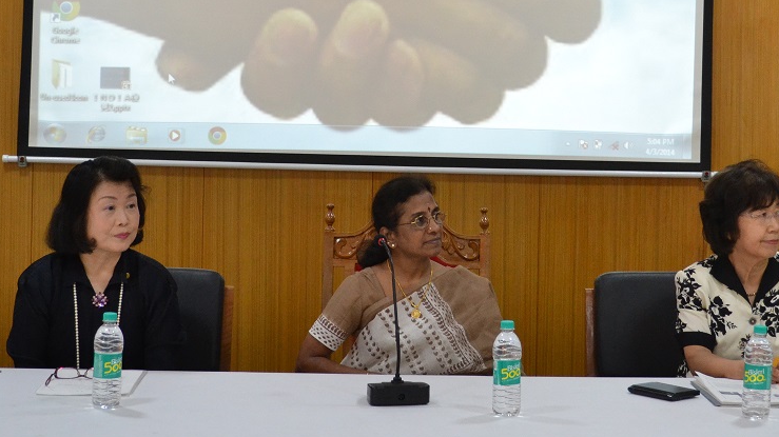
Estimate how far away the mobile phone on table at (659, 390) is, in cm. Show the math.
Opposite edges: (629, 385), (697, 396)
Real span across the line of sight ~ 15.6 cm
Span in pixels = sqrt((697 - 629)**2 + (396 - 385)**2) = 69 px
Focal length ~ 1050 px
Depth = focal length * real span / span in pixels = 1050 * 15.6 / 69 = 237.4 cm
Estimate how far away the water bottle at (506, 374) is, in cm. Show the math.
Opposite edges: (507, 320), (506, 416)
Real span across the line of sight ~ 20.6 cm
Span in pixels = sqrt((507 - 506)**2 + (416 - 320)**2) = 96 px
Depth = focal length * real span / span in pixels = 1050 * 20.6 / 96 = 225.3 cm
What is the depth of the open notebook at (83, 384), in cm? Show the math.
Opposite edges: (44, 380), (140, 383)
Real span across the line of sight ~ 21.2 cm
Span in pixels = sqrt((140 - 44)**2 + (383 - 380)**2) = 96 px
Depth = focal length * real span / span in pixels = 1050 * 21.2 / 96 = 231.9 cm
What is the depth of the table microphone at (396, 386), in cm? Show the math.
Opposite edges: (384, 235), (383, 406)
Real span across the line of sight ~ 36.8 cm
Span in pixels = sqrt((384 - 383)**2 + (406 - 235)**2) = 171 px
Depth = focal length * real span / span in pixels = 1050 * 36.8 / 171 = 226.0 cm
